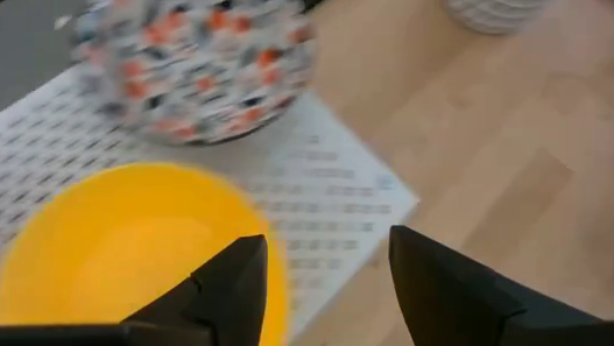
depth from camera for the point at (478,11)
17.9 inches
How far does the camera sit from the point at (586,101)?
18.9 inches
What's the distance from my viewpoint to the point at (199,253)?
7.3 inches
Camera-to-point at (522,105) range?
18.1 inches
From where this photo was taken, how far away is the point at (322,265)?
8.6 inches
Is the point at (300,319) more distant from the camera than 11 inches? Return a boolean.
false
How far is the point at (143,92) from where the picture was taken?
8.5 inches
